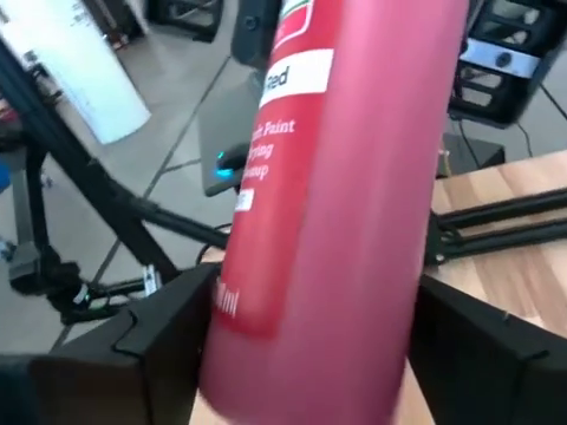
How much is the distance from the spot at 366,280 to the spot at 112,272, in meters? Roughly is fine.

~2.51 meters.

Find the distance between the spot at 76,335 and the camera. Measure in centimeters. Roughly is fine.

~201 centimeters.

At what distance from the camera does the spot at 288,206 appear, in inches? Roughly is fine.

~3 inches.

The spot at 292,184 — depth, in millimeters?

~79 millimeters.

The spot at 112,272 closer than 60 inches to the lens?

No.

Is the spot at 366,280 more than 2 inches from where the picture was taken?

Yes.

